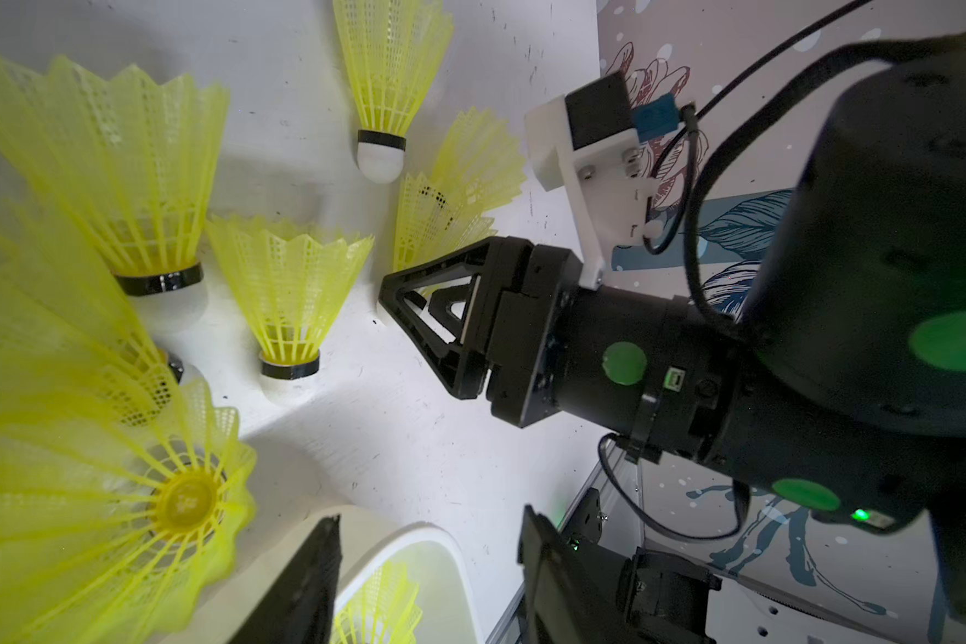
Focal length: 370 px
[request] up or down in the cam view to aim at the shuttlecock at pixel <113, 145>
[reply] Up
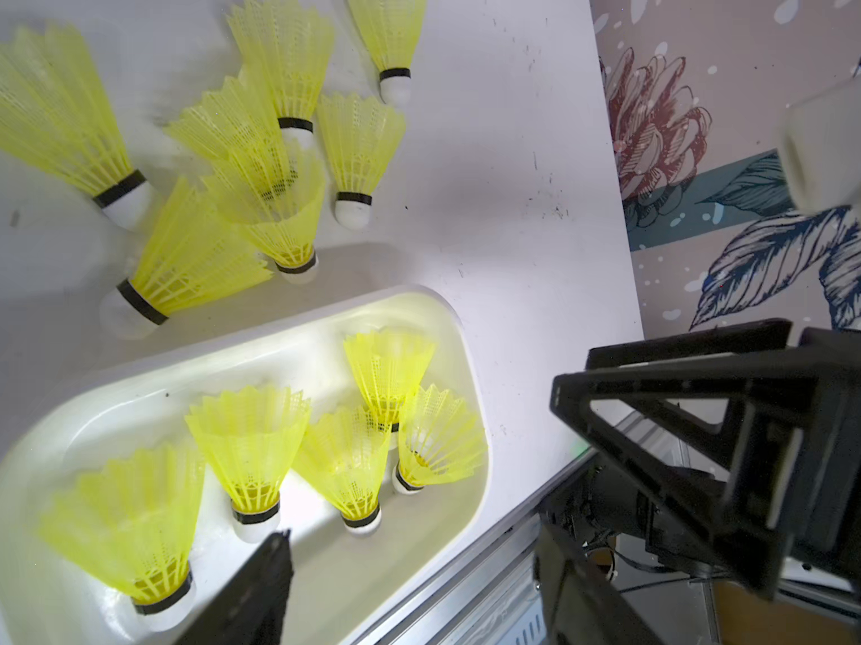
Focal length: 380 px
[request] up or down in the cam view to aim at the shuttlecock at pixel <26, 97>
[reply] Up
